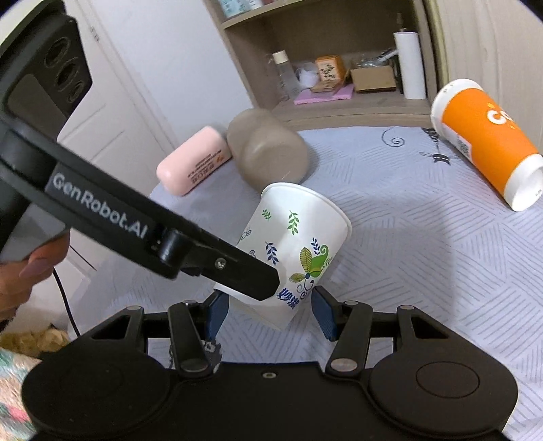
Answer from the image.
(1) How far is the spot at pixel <403, 325> from me, looking through this camera? (in centimeters) Digits only.
Solution: 7.5
(2) Please determine whether the spot at pixel <396, 129> is closer to the camera than the spot at pixel <201, 92>. (yes/no)
Solution: yes
(3) Please determine whether the spot at pixel <202, 92> is closer to the camera than the spot at pixel <379, 73>. (yes/no)
Solution: no
(4) what is distance of the spot at pixel <78, 308> to the camera
(in centimeters) Digits only.
Solution: 27.5
(5) Say the depth of the spot at pixel <456, 283>. (in centimeters) Digits only.
Solution: 14.1
